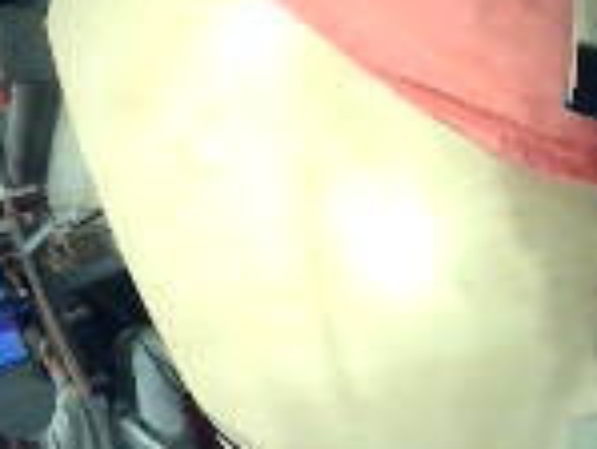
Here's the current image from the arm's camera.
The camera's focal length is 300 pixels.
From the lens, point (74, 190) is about 244.4 cm away.
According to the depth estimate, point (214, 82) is 18.0 cm from the camera.
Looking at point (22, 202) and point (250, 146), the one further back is point (22, 202).
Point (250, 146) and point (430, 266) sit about 12.1 cm from each other.
